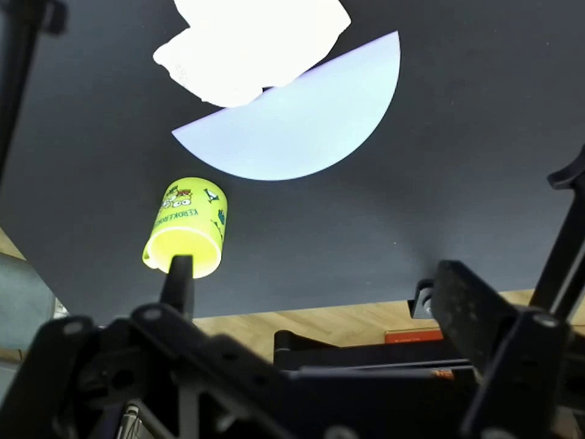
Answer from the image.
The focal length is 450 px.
real length of the pale half-circle seen at column 274, row 139? Roughly is fine.

225 millimetres

Need depth of the pale half-circle seen at column 274, row 139 from the camera. Roughly is fine.

518 millimetres

